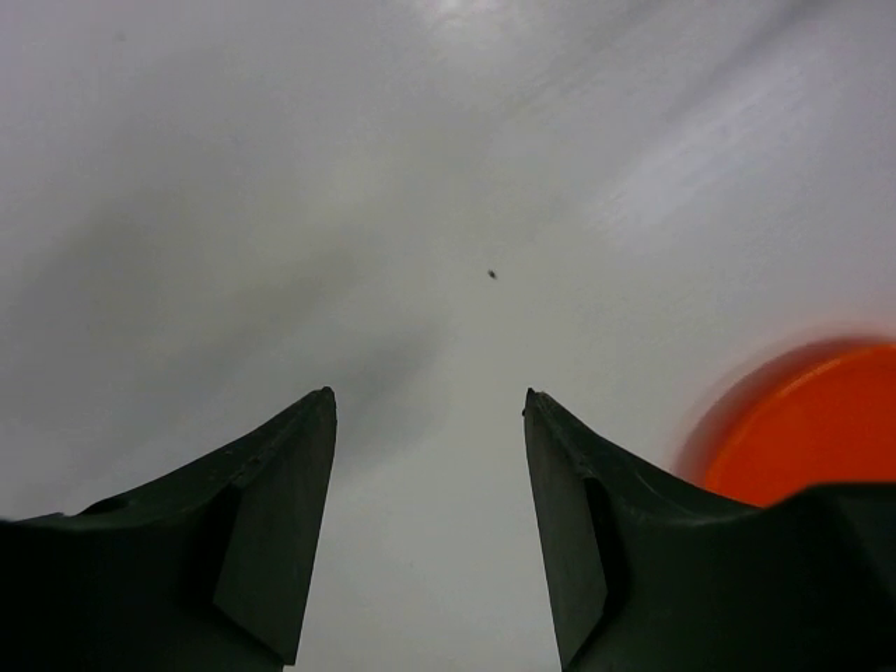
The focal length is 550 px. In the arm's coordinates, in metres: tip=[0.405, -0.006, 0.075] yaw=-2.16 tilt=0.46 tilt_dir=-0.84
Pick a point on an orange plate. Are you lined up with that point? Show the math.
Orange plate: at (822, 427)
Going straight down, the gripper lands at: (413, 314)
Gap right in the picture ≈ 0.199 m
Gap up in the picture ≈ -0.074 m
Picture right, in the arm's axes = (cos(yaw), sin(yaw)) = (cos(-2.16), sin(-2.16)) = (-0.556, -0.831)
Picture up, in the arm's axes = (-sin(yaw), cos(yaw)) = (0.831, -0.556)
Move = gap right * picture right + gap up * picture up = 0.199 * (-0.556, -0.831) + (-0.074) * (0.831, -0.556) = (-0.172, -0.124) m
New position = tip + move = (0.405, -0.006) + (-0.172, -0.124) = (0.233, -0.130) m
Distance to move = sqrt((-0.172)^2 + (-0.124)^2) = 0.212 m
Lined up (within 0.02 m)? 0.212 >= 0.02, so no
